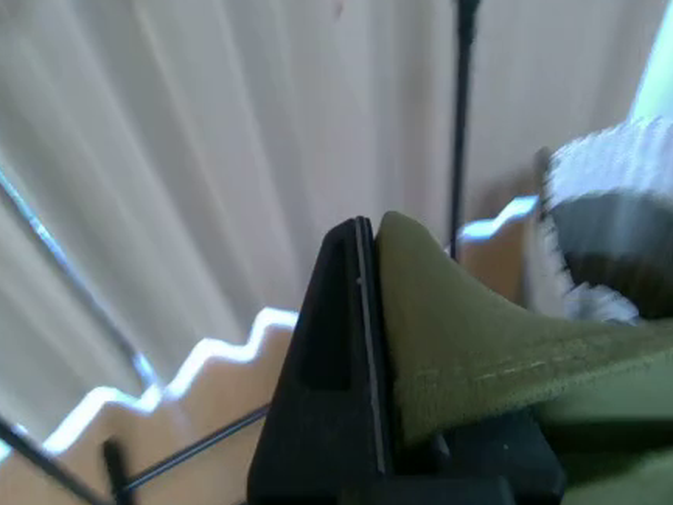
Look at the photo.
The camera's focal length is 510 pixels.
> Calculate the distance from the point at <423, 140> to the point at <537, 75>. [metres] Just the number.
0.288
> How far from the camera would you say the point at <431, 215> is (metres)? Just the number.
1.164
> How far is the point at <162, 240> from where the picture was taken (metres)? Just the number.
0.907
